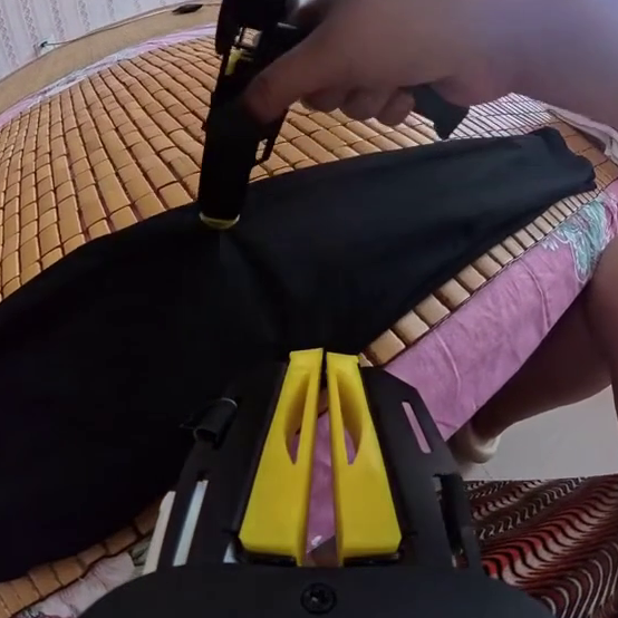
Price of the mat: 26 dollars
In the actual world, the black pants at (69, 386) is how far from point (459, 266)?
39.2 centimetres
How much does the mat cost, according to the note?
The mat costs 26 dollars.
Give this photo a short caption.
Handling dark clothing with two grippers
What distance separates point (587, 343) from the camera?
44.1 centimetres
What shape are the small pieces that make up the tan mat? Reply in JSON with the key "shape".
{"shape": "rectangular"}
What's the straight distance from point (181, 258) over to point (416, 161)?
32.9 centimetres
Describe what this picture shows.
Seen from a gripper with yellow fingers, a dark piece of clothing lies on a tiled tan mat over a pink floral sheet, while a person's hand holds another black and yellow gripper against the cloth.
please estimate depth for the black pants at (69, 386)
21.8 centimetres
